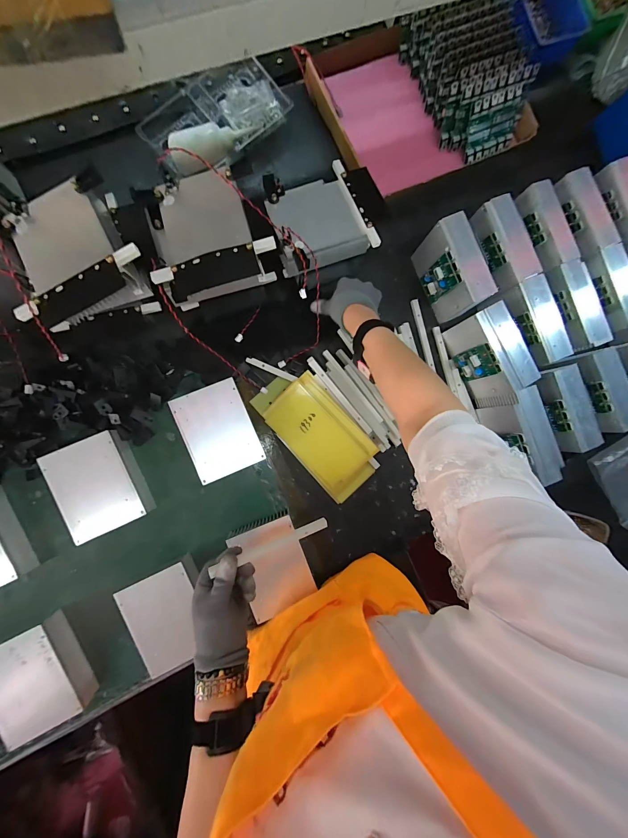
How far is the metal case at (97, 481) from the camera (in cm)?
55.0
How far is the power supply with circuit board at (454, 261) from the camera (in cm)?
59.5
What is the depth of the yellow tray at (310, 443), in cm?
60.3
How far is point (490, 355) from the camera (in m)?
0.56
